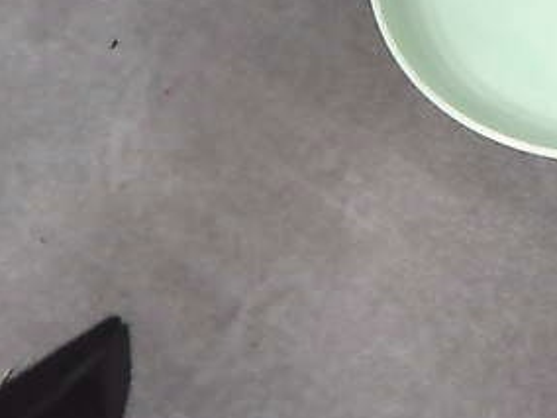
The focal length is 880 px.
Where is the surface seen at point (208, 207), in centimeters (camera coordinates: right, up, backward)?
(-3.0, 0.1, -38.6)

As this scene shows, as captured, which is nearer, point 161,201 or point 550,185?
point 550,185

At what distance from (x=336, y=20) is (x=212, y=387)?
164mm

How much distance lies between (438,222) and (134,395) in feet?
0.467

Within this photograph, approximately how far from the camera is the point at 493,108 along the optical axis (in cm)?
33.8

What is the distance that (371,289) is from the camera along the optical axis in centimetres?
34.7

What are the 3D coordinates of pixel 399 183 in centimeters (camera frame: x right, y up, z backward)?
(4.9, 1.0, -35.4)

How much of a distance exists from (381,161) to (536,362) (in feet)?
0.328

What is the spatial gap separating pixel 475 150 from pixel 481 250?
4.1 cm

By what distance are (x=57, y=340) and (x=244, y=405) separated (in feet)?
0.307

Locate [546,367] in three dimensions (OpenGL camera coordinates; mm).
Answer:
(95, -56, -313)

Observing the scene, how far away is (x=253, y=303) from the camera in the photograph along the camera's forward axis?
14.38 inches

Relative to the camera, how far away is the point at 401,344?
33.6 centimetres

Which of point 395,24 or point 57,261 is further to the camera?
point 57,261

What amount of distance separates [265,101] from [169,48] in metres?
0.061

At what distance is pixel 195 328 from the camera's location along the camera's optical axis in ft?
1.221

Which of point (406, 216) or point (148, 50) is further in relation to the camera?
point (148, 50)

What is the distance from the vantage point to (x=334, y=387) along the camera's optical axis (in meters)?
0.342

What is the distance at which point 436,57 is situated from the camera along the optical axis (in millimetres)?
350

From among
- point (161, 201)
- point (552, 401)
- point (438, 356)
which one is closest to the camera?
point (552, 401)

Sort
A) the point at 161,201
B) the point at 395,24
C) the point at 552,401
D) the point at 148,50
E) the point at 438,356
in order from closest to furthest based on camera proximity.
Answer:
the point at 552,401, the point at 438,356, the point at 395,24, the point at 161,201, the point at 148,50

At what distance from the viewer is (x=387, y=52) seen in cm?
37.4

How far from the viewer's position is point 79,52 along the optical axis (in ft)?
1.444
